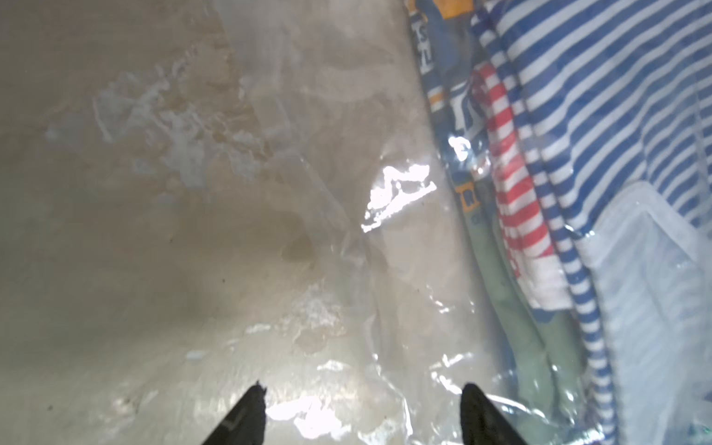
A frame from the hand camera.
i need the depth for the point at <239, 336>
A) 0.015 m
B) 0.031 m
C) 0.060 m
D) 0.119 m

D

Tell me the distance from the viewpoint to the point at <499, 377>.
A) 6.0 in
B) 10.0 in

A

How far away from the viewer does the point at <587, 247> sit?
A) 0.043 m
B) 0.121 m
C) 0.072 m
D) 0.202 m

B

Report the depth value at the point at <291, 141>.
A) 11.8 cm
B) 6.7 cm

A

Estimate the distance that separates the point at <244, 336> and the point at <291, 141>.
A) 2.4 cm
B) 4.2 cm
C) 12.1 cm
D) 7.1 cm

D

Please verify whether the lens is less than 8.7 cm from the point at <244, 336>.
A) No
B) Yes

A

